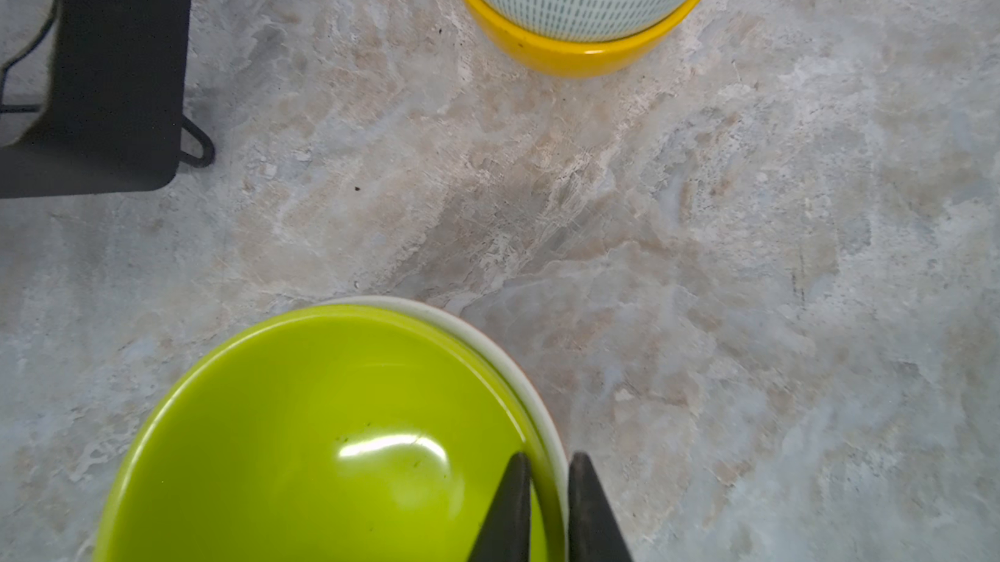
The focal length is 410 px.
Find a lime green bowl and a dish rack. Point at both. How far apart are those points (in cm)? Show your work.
Lime green bowl: at (306, 484), depth ≈ 13.0 cm
Dish rack: at (103, 140), depth ≈ 14.5 cm
Difference in the image plane ≈ 13.4 cm
Depth difference = 14.5 - 13.0 = 1.5 cm
Total distance = sqrt(difference in the image plane^2 + depth difference^2) = sqrt(13.4^2 + 1.5^2) = 13.5 cm
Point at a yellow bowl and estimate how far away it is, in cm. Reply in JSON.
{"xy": [566, 58], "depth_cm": 15.7}
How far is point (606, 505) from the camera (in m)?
0.08
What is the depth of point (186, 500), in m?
0.11
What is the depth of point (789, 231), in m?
0.21
